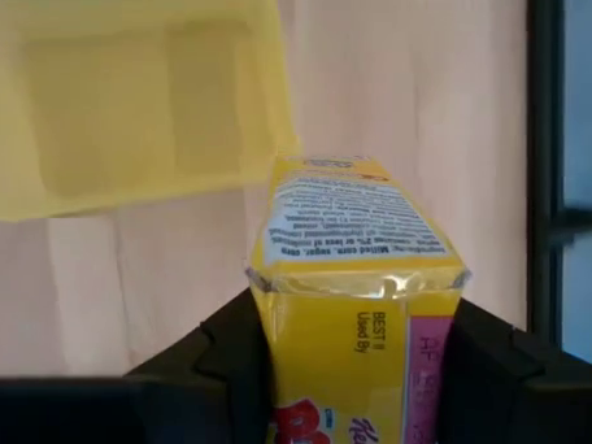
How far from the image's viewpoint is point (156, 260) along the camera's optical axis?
0.318 metres

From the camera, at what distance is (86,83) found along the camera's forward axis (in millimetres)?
298

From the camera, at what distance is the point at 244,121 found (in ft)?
1.039

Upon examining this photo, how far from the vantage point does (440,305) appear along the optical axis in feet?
0.238

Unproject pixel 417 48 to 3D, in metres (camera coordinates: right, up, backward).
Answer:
(0.096, 0.137, -0.329)

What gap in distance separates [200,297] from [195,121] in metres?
0.133

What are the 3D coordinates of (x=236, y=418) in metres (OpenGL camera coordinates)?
(-0.009, -0.030, -0.065)

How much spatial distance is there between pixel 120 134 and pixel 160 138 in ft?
0.092

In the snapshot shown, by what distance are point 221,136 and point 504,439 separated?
11.21 inches

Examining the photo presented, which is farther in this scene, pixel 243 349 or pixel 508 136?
pixel 508 136

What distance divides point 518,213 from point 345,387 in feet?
1.109

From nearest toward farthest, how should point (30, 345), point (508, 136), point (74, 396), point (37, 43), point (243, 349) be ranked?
point (74, 396)
point (243, 349)
point (37, 43)
point (30, 345)
point (508, 136)

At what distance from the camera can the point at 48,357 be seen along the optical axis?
315 mm

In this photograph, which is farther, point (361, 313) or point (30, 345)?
point (30, 345)

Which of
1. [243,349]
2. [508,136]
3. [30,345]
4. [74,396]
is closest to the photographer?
[74,396]

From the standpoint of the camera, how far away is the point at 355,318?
7.2cm

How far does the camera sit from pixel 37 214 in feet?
0.995

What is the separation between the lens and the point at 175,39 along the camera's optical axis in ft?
0.995

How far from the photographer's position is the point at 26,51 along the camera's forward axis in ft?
0.954

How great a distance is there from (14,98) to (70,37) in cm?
5.7

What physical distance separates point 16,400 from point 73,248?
30.7cm

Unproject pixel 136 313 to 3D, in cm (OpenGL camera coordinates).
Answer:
(-12.0, -6.9, -32.1)

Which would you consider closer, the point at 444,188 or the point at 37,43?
the point at 37,43
